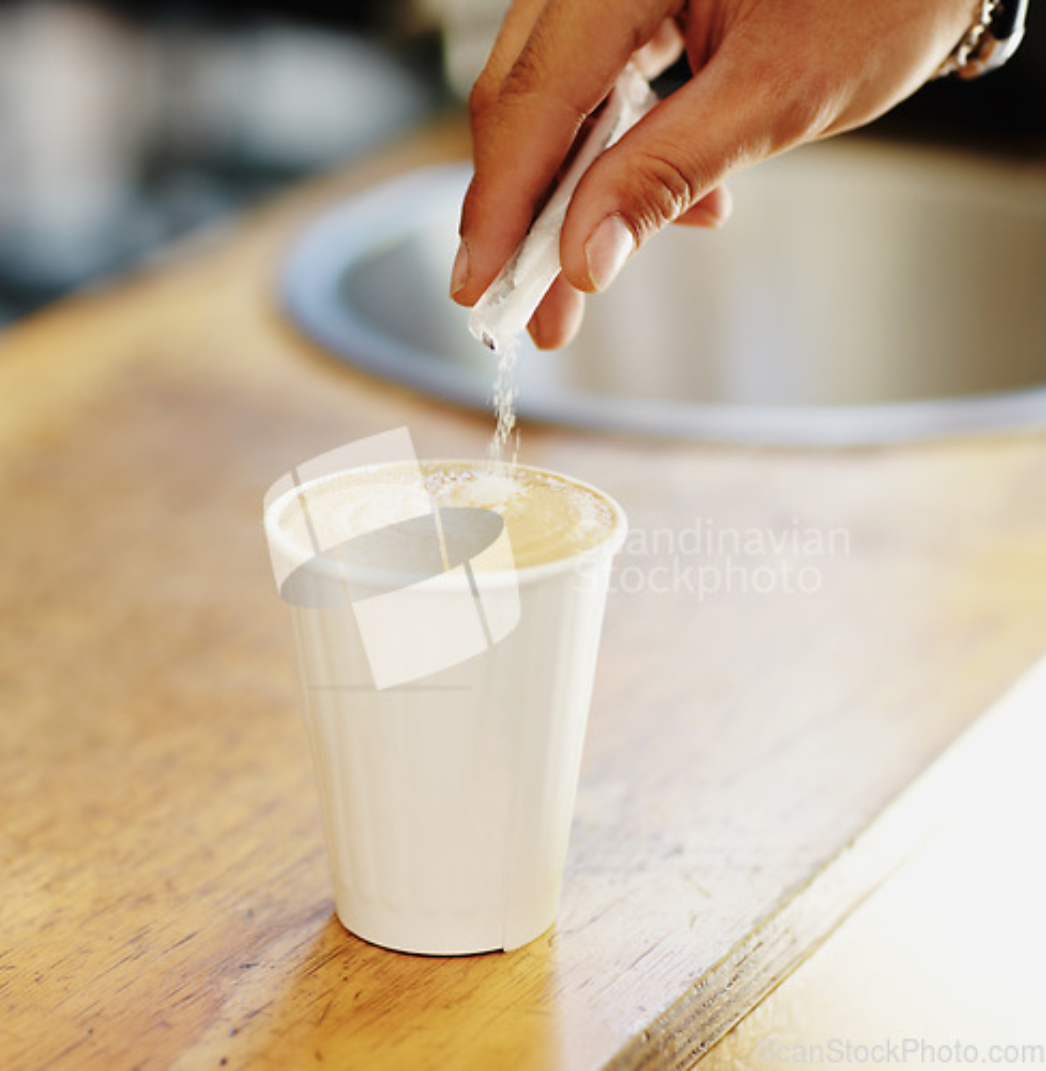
The z-distance from the camera to the disposable coffee cup seen at (446, 688) is 466 mm.
The distance from the camera to point (110, 495) is 734 mm.
The distance of the disposable coffee cup seen at (446, 688) from the white paper sachet seen at (549, 223) is about 113 mm.
The camera sees the white paper sachet seen at (549, 223) at a depth of 509 mm.
Point (564, 613) appears at a camera distance of 468 mm.
The distance of point (564, 613) from point (110, 495) is about 303 mm.
From the camera, point (654, 470) is more distant than point (174, 909) by 245 mm.
